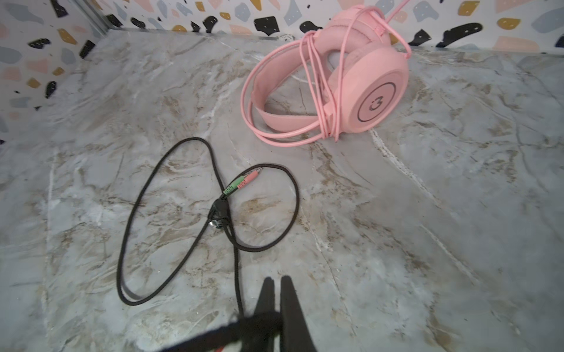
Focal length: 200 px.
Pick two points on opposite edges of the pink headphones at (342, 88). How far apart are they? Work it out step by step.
Real size ≈ 16.3 cm
Opposite edges: (309, 31), (366, 129)
Size in pixels = √((366 − 309)² + (129 − 31)²) = 113 px
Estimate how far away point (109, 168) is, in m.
0.353
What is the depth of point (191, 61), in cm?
43.3
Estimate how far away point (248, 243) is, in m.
0.255
